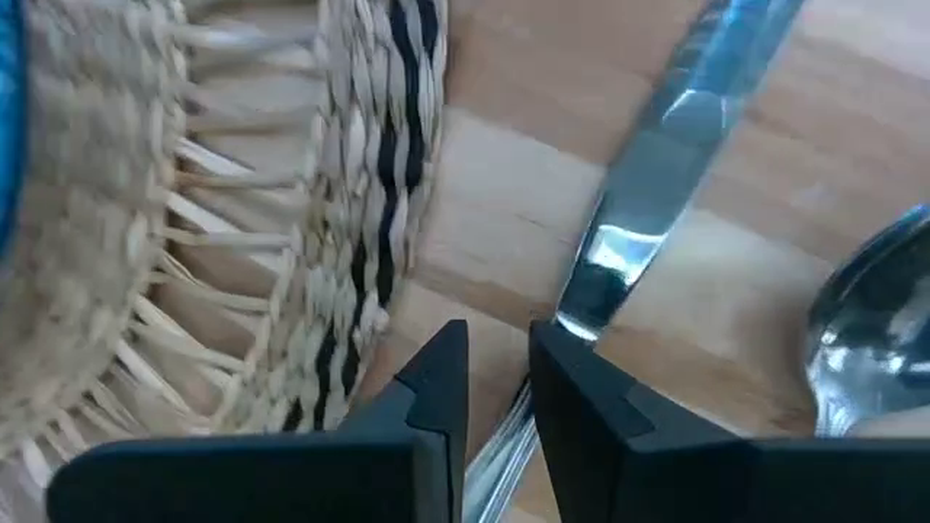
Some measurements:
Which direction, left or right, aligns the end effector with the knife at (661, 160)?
right

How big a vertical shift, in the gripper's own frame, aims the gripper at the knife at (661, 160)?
up by 4.0 centimetres

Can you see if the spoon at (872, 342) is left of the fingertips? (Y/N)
N

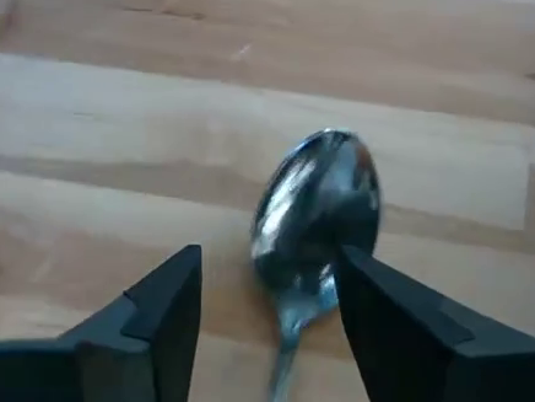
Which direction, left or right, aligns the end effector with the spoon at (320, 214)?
right

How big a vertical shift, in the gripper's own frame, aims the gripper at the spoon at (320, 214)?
up by 1.0 centimetres

